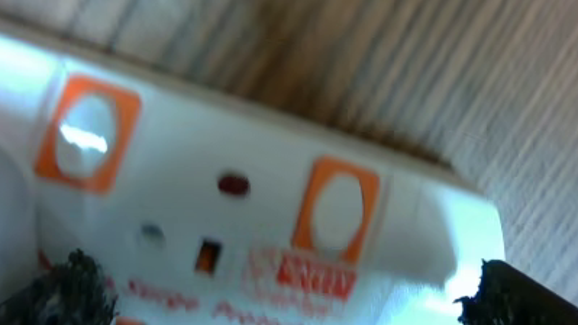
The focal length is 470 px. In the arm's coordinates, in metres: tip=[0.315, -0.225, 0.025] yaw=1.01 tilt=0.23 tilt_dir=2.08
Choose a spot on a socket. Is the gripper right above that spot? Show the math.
Socket: at (271, 214)
Going straight down, the gripper lands at: (292, 264)
Gap right in the image ~ -0.004 m
Gap up in the image ~ 0.012 m
Image right, in the arm's axes = (cos(yaw), sin(yaw)) = (cos(1.01), sin(1.01)) = (0.532, 0.847)
Image up, in the arm's axes = (-sin(yaw), cos(yaw)) = (-0.847, 0.532)
Move = gap right * image right + gap up * image up = -0.004 * (0.532, 0.847) + 0.012 * (-0.847, 0.532) = (-0.012, 0.003) m
Goal = tip + move = (0.315, -0.225) + (-0.012, 0.003) = (0.303, -0.222) m
Distance to move = sqrt((-0.012)**2 + 0.003**2) = 0.012 m
Lined up (within 0.02 m)? 0.012 < 0.02, so yes
